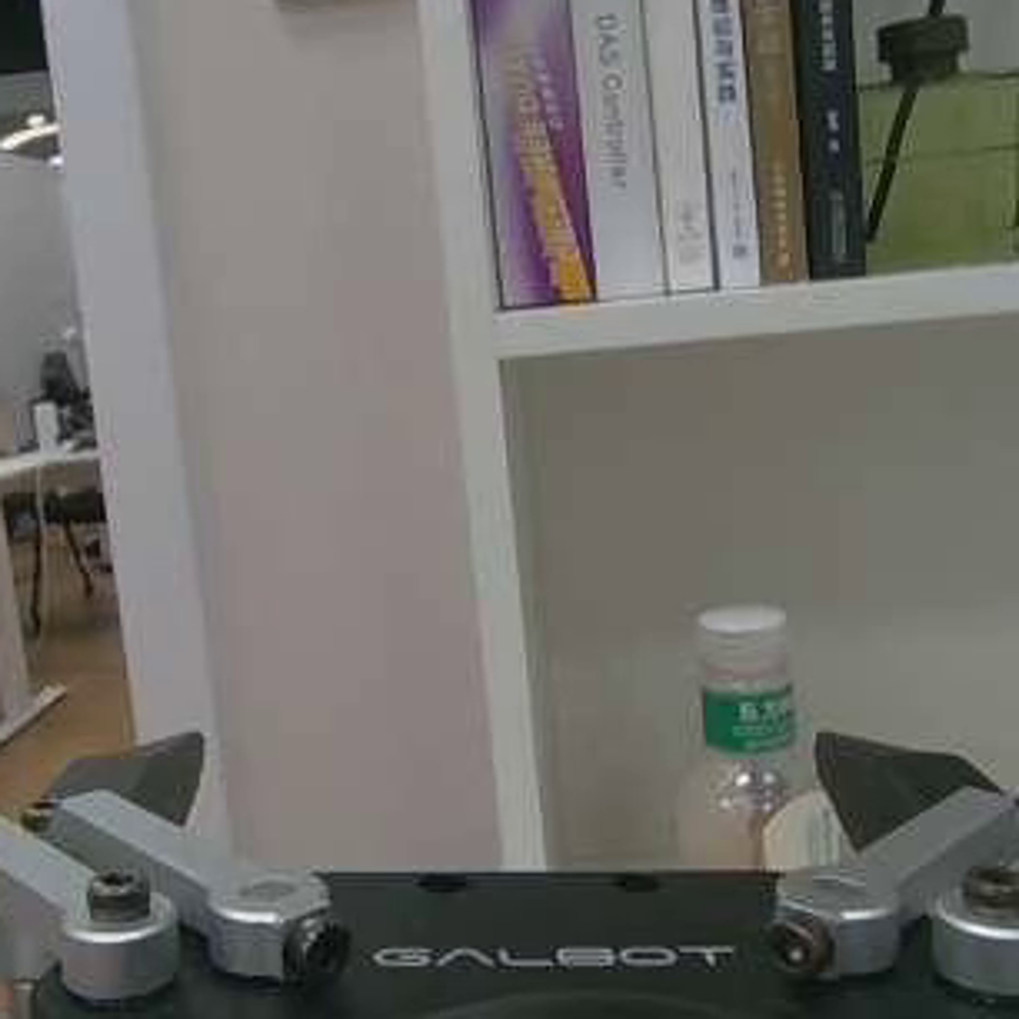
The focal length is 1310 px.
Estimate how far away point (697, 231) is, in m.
0.57
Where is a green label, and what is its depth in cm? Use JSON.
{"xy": [747, 720], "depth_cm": 56.4}
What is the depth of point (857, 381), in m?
0.76
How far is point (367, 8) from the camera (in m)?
0.76
